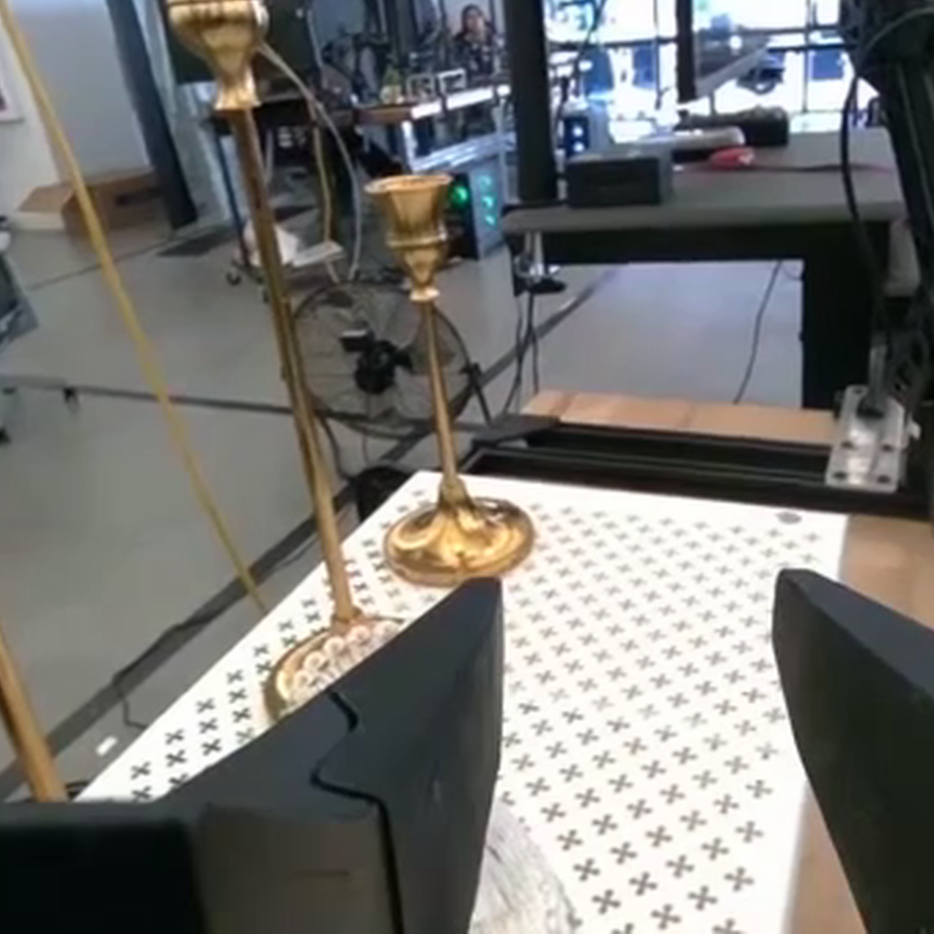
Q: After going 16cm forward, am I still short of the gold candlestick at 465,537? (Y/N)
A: Y
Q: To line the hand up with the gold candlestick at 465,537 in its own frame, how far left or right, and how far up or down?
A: left by 5cm, down by 11cm
